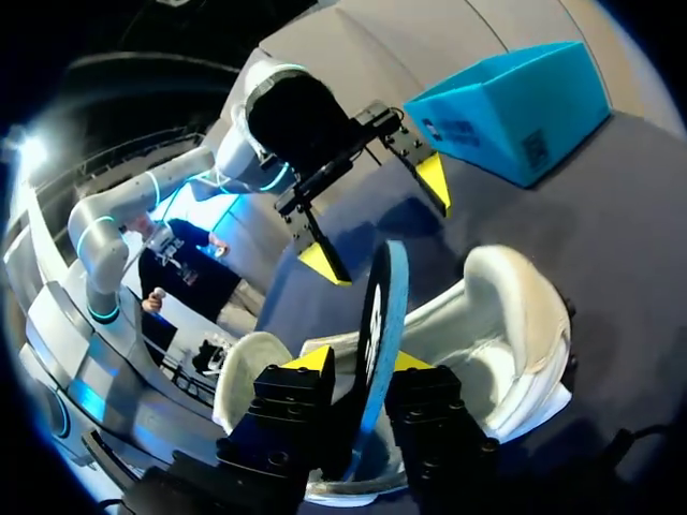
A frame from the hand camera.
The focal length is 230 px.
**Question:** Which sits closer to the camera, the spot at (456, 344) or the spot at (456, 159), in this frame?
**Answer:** spot at (456, 344)

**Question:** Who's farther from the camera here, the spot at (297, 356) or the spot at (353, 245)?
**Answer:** spot at (353, 245)

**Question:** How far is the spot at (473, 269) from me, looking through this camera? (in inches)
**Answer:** 3.3

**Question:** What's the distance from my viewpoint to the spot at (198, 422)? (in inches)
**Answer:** 17.6

